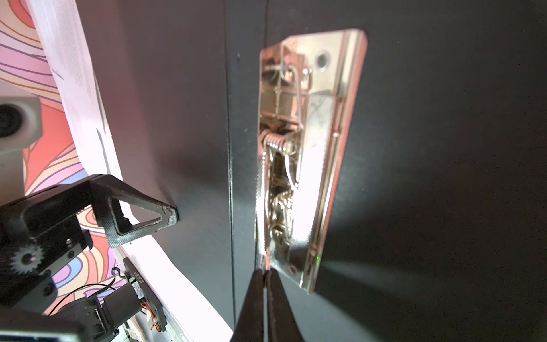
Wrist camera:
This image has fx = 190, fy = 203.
i need the depth for the point at 205,160
Report lengths in m. No need to be exact.

0.12 meters from the camera.

Taking 0.1 meters as the threshold, is the point at 239,83 beyond it from the camera? Answer yes or no.

No

Is the separation between the point at 241,140 and the camera under 0.06 meters? Answer yes or no.

No

How far is the point at 222,18 from me, looking through this camera in m? No need to be exact.

Its depth is about 0.08 meters.

